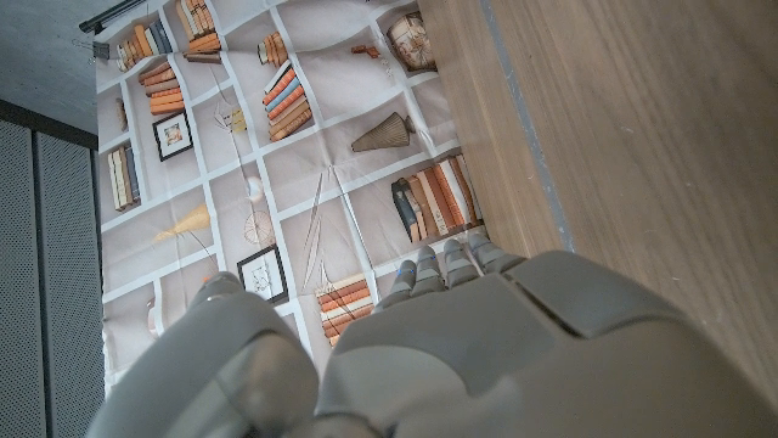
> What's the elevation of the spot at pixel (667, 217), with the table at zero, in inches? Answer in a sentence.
It's 0.0in up.
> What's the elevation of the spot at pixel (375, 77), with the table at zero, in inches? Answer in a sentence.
It's 5.2in up.
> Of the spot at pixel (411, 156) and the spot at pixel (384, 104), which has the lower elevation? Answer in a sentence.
The spot at pixel (411, 156) is lower.
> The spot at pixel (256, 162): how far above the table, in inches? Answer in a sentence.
Its height is 17.2in.
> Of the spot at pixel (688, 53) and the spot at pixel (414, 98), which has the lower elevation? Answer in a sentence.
It's the spot at pixel (688, 53).
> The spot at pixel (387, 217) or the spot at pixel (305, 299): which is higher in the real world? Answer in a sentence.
It's the spot at pixel (305, 299).
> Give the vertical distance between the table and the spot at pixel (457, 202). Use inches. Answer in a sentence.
It's 1.6in up.
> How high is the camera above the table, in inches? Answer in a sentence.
It's 5.4in up.
